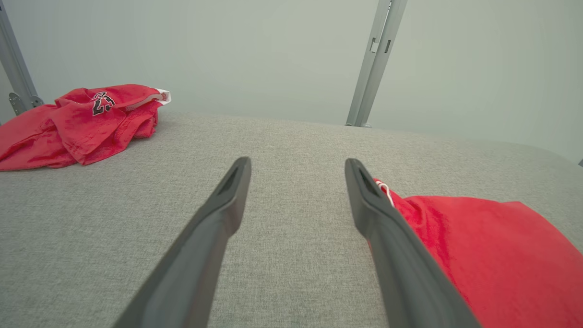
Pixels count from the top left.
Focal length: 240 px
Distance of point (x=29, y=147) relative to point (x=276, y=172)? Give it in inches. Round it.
about 12 inches
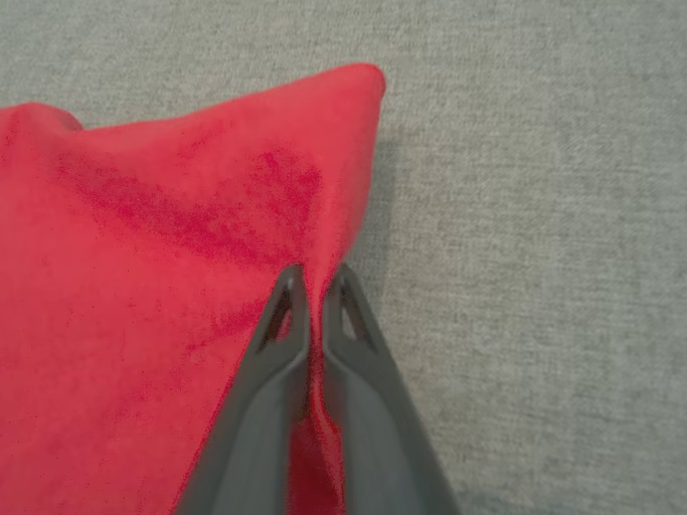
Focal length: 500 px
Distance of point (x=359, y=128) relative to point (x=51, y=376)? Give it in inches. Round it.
about 4 inches
